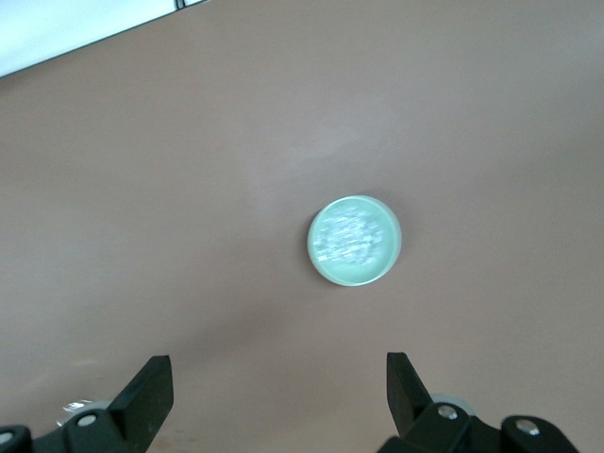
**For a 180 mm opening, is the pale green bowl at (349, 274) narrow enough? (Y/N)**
Y.

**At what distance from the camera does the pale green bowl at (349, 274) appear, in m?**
Estimated at 0.574 m.

